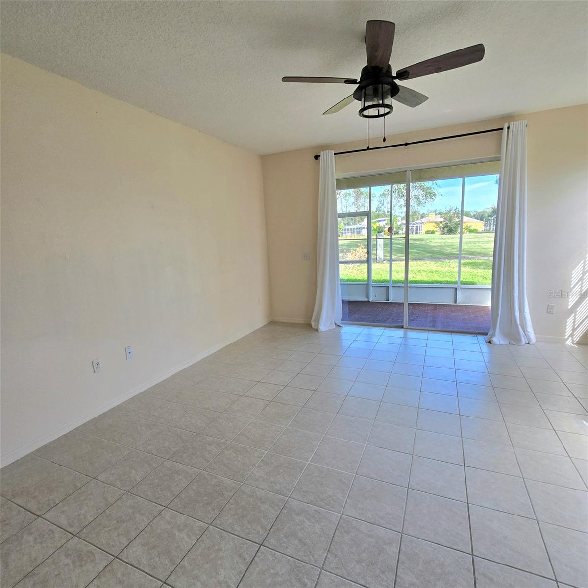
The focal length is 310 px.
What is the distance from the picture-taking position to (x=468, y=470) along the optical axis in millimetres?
1866

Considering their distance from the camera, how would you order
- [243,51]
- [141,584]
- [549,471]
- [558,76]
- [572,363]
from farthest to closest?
[572,363] > [558,76] > [243,51] > [549,471] > [141,584]

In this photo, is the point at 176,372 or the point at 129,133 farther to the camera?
the point at 176,372

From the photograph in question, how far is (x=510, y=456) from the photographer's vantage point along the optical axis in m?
1.96

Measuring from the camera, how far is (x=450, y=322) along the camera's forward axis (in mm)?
4633

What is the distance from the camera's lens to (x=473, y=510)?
62.8 inches

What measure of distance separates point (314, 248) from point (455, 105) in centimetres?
257

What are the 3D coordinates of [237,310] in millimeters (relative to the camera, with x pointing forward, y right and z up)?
(4594, -838, -245)

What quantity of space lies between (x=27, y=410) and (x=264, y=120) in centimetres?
343

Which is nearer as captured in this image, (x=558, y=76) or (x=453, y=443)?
(x=453, y=443)

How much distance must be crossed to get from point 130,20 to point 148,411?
9.18 ft

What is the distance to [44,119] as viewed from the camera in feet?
7.38

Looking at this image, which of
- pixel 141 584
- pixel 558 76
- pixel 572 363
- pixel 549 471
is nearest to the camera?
pixel 141 584

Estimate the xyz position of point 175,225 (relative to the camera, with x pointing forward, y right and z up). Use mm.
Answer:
(3428, -1318, 767)

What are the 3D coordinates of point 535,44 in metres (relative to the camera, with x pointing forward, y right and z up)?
(2.21, 1.74, 1.79)

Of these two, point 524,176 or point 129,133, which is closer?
point 129,133

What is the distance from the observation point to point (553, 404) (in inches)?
99.9

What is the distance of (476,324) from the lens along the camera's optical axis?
450 cm

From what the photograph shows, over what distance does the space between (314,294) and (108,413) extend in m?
3.31

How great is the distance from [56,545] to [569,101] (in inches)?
220

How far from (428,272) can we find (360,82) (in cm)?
326

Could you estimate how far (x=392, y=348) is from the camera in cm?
396

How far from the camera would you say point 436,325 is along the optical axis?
4656 mm
